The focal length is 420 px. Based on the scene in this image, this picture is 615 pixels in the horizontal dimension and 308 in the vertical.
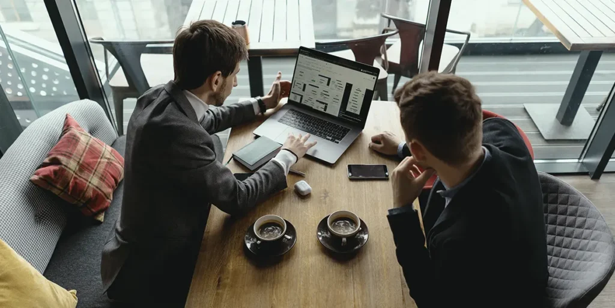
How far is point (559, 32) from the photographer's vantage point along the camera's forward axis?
2.15 m

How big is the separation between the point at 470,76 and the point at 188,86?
6.72ft

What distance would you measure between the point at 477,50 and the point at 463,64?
118mm

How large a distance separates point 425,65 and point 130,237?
172cm

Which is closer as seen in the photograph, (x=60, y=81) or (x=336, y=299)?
(x=336, y=299)

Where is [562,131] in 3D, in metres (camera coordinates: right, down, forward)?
(1.70, -0.15, 2.82)

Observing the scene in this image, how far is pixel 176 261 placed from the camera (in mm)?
1492

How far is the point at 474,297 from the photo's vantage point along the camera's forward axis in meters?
1.09

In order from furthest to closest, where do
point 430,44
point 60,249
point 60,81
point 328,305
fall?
1. point 60,81
2. point 430,44
3. point 60,249
4. point 328,305

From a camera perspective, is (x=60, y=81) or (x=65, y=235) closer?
(x=65, y=235)

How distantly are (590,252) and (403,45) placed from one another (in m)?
1.63

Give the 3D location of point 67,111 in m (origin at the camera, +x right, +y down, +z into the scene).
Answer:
(-1.18, -0.21, 2.08)

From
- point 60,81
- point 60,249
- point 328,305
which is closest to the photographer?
point 328,305

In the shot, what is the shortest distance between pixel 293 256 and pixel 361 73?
2.64ft

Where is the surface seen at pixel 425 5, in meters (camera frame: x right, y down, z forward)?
(0.64, -0.81, 2.30)

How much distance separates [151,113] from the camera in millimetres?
1322

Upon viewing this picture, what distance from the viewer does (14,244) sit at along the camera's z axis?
1.53 m

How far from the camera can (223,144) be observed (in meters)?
2.76

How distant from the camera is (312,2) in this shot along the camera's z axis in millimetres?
2480

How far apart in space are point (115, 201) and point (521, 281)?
68.3 inches

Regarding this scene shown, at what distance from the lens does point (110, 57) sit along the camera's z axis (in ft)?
8.37

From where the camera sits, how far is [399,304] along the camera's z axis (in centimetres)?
116

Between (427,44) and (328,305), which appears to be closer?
(328,305)
